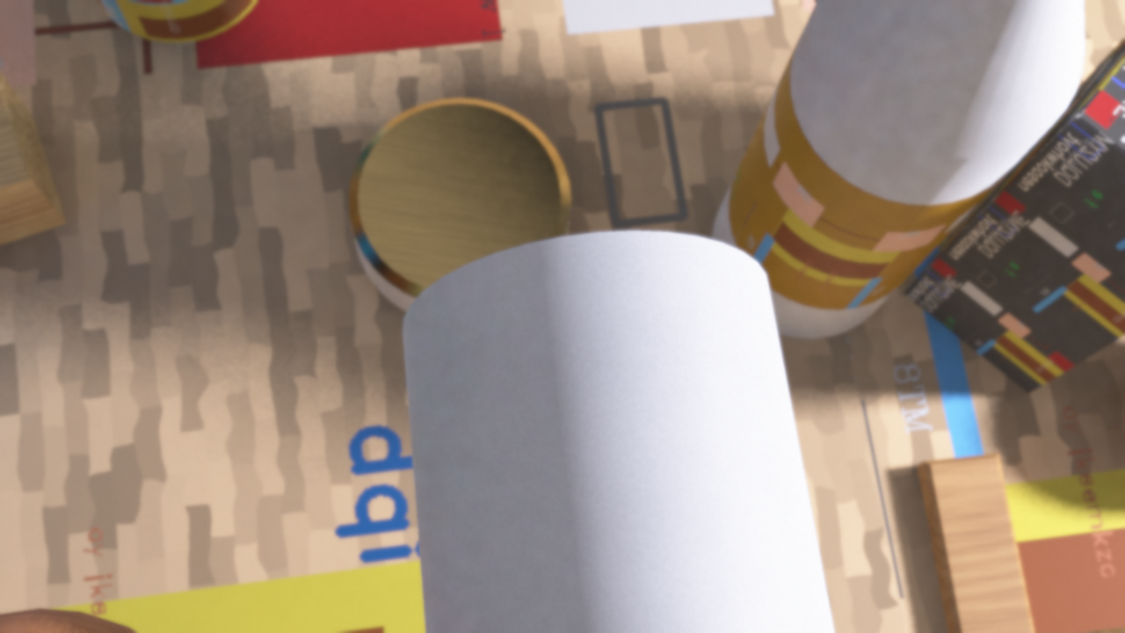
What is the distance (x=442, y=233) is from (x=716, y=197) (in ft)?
0.39

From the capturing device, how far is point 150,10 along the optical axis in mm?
553

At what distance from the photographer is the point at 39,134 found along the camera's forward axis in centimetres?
57.0

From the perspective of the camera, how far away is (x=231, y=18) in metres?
0.58

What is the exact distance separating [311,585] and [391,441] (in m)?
0.06

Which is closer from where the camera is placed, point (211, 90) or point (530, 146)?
point (530, 146)

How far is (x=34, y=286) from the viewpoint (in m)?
0.55

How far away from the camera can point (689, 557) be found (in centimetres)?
22.8

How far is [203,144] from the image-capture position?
0.57m

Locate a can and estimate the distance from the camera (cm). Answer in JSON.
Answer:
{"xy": [452, 192], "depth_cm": 53.6}

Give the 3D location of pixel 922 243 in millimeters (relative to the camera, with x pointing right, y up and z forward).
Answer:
(117, 24, 461)

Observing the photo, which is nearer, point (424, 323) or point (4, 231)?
point (424, 323)

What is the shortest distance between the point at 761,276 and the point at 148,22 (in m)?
0.37

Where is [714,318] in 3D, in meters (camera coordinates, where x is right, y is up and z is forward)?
(0.027, 0.000, 0.250)

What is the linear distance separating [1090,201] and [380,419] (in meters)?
0.27

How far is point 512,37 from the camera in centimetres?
59.5

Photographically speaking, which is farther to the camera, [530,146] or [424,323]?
[530,146]

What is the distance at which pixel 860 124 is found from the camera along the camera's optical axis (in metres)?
0.39
